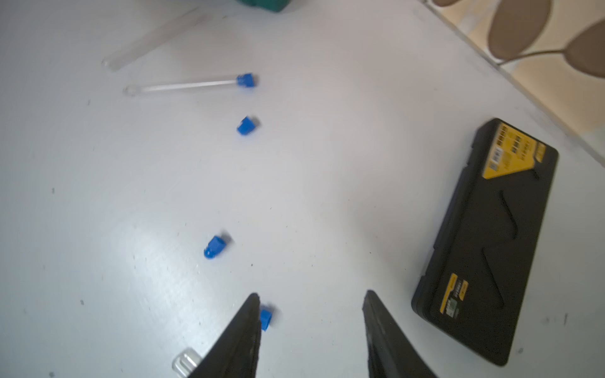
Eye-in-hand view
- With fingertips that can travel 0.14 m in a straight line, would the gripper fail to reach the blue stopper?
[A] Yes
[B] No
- A
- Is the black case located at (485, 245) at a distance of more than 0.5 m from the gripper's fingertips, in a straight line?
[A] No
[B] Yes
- A
